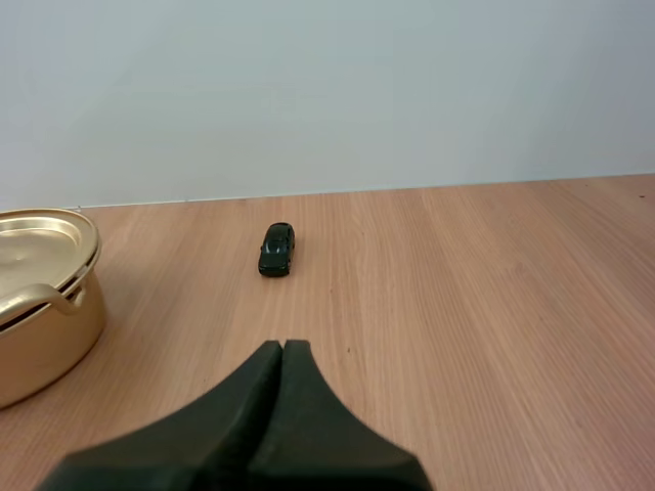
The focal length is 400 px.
Tell me the distance between the camera and pixel (257,333). Round it. Tell me briefly.
Around 0.30 m.
For this image, determine the depth of the pot at (41,297). Round it. Tell me briefly.
Depth: 0.22 m.
Is pixel (407,119) or the car at (277,248) the nearer one? Answer in a sentence.
That would be the car at (277,248).
